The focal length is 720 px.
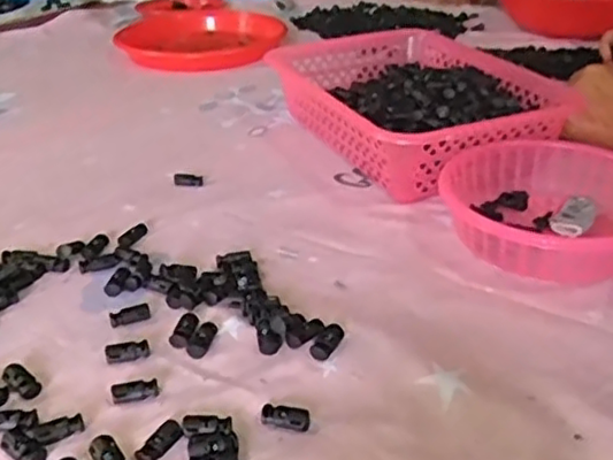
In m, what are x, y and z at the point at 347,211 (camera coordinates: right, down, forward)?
(0.036, -0.016, 0.626)

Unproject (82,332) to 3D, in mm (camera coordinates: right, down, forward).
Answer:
(-151, 69, 484)

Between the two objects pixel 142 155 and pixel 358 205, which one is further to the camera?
pixel 142 155

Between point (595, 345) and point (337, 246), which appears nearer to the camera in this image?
point (595, 345)

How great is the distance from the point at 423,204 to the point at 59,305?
1.023 feet

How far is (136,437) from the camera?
1.307ft

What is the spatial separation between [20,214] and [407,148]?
34.5 cm

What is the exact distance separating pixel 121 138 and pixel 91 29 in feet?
1.399

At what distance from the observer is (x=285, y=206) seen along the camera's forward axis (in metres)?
0.632

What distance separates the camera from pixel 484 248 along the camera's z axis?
1.745 ft

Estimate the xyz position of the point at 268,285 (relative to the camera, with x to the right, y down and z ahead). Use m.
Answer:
(-0.028, 0.041, 0.530)

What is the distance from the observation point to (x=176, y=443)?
0.392 meters

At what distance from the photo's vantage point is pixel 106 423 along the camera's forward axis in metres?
0.411

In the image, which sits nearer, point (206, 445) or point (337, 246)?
point (206, 445)

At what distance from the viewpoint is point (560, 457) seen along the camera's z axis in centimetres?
38.1

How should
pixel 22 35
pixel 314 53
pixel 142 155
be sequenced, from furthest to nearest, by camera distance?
pixel 22 35
pixel 314 53
pixel 142 155

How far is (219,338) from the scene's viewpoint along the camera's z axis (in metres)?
0.477

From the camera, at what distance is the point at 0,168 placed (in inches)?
29.02

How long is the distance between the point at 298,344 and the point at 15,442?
0.173 meters

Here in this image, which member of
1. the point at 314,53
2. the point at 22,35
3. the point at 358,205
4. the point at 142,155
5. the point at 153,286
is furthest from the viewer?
the point at 22,35

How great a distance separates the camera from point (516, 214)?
1.970 ft

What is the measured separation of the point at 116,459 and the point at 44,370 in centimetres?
10.0

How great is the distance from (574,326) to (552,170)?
18.5 cm
